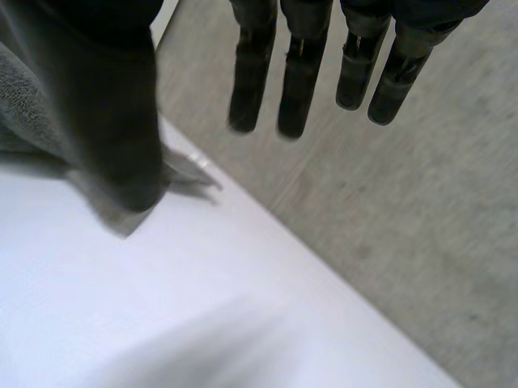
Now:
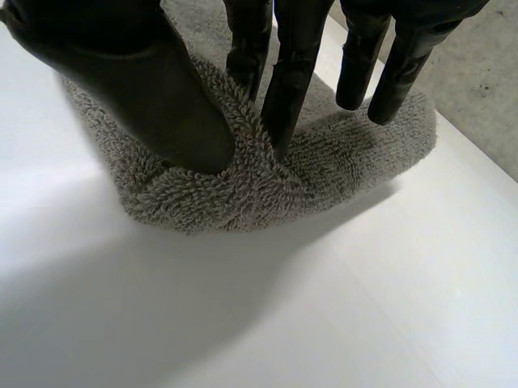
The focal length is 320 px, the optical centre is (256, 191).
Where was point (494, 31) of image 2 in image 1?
[374, 195]
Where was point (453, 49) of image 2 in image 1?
[346, 208]
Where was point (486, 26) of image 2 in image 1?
[366, 191]
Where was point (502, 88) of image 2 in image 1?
[391, 242]
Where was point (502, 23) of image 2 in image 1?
[378, 190]
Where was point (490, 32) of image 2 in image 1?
[371, 196]
